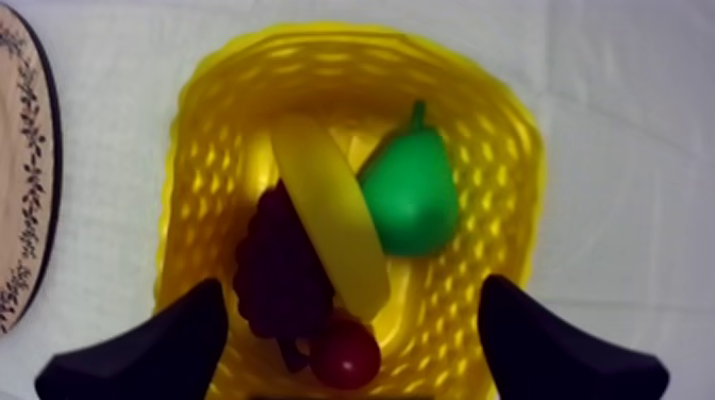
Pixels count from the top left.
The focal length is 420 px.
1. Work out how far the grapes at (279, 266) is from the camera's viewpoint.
22.7 centimeters
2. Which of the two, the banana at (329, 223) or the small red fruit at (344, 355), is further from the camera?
the small red fruit
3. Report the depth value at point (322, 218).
20.7 centimeters
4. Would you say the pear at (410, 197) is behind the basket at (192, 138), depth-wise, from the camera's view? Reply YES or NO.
YES
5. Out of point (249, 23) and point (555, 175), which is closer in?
point (249, 23)
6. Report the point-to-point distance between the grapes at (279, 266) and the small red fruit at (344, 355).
7.0 centimeters
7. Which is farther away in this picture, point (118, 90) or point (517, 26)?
point (517, 26)
